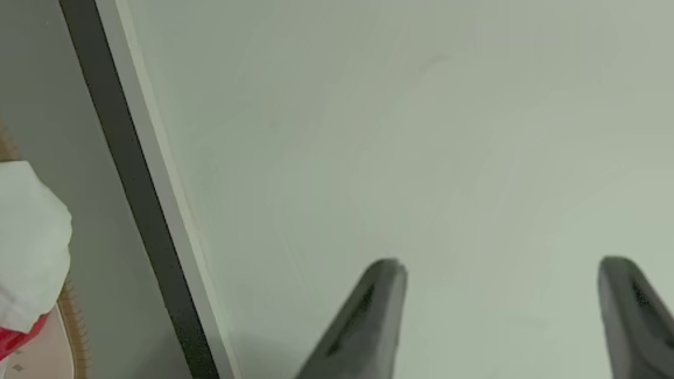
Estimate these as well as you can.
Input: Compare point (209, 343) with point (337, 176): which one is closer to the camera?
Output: Point (337, 176)
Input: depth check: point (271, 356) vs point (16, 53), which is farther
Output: Point (271, 356)
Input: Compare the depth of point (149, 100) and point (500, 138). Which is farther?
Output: Point (149, 100)
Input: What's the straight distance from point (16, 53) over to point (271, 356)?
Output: 18.5 inches
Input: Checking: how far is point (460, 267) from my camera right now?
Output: 26.3 inches
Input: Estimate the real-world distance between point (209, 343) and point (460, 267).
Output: 15.2 inches
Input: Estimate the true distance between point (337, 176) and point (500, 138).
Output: 7.5 inches
